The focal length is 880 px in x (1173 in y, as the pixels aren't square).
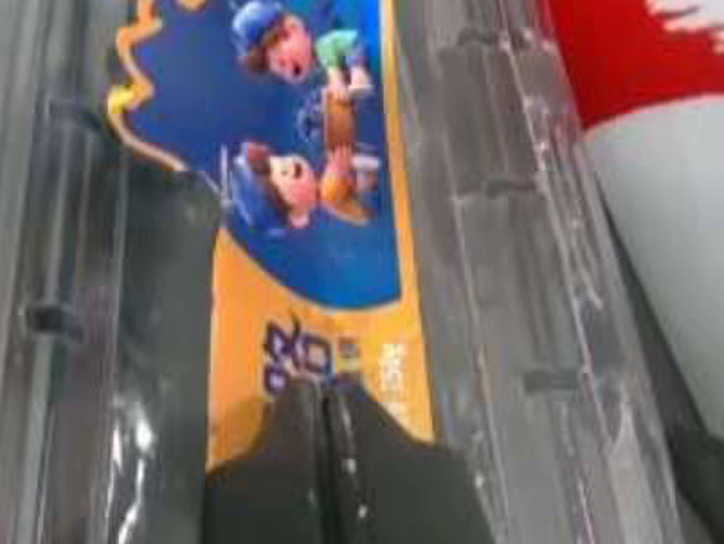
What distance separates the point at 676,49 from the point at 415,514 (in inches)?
8.81

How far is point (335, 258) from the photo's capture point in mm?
172

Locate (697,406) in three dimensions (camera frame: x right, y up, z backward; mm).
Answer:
(108, -34, -302)

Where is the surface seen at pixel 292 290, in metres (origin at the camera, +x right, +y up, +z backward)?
(-0.013, -0.003, -0.166)

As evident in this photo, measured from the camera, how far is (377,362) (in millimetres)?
164

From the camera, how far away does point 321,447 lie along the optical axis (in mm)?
138

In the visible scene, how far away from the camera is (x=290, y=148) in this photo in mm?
182

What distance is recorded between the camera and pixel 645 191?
319mm

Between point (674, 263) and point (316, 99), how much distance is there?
0.166 m

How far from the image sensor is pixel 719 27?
0.298 m

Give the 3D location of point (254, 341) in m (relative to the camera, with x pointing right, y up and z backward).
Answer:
(-0.020, -0.010, -0.159)

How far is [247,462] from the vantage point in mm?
132

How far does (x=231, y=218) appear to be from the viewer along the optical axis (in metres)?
0.169

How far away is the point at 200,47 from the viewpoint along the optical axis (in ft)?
0.622
